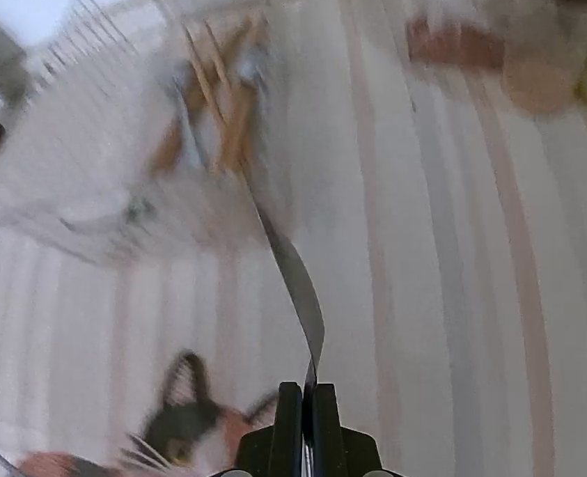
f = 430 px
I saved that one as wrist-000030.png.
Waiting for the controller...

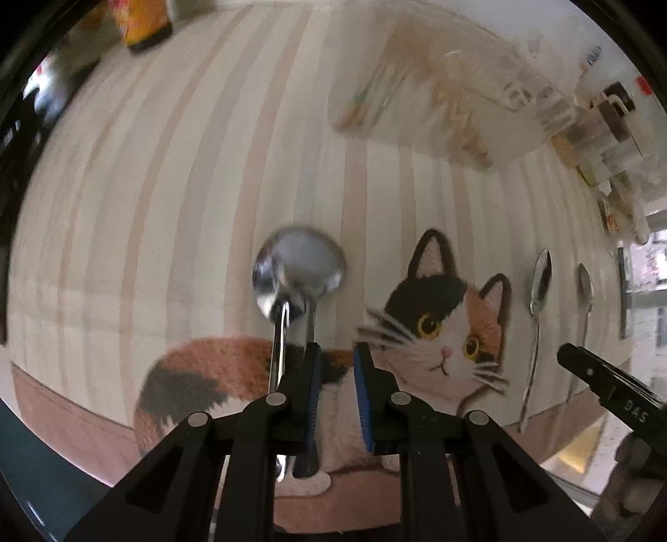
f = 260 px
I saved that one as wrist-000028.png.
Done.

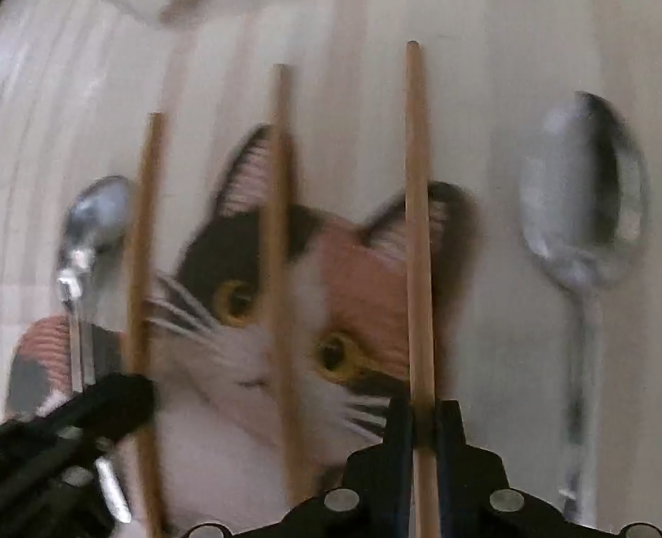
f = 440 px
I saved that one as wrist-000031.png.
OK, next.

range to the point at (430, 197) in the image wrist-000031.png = 4.9 in
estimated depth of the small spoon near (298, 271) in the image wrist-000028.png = 5.2 in
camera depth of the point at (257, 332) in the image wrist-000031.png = 5.5 in
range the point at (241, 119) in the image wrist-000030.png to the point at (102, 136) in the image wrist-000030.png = 5.3 in
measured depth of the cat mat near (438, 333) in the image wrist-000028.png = 5.9 in
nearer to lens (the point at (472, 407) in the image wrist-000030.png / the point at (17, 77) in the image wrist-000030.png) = the point at (472, 407) in the image wrist-000030.png
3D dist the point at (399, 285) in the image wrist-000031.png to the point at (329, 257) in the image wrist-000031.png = 0.9 in
